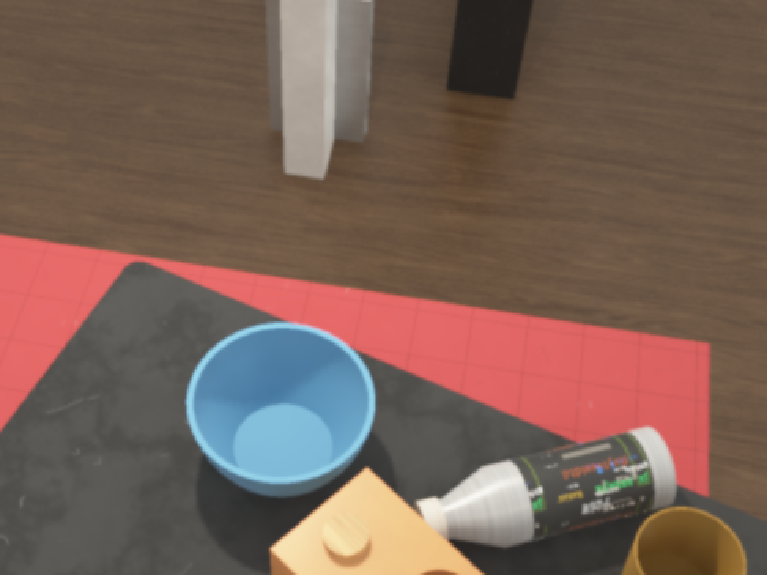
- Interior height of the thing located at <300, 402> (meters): 0.061 m
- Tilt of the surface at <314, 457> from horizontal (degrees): 0 deg
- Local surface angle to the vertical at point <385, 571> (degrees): 90 deg
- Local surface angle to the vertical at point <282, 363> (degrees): 22 deg
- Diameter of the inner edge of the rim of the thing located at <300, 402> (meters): 0.114 m
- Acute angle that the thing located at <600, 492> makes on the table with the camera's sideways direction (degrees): 17 deg
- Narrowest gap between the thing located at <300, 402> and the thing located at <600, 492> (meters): 0.048 m
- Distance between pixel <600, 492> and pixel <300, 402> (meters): 0.217 m
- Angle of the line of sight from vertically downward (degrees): 37 deg
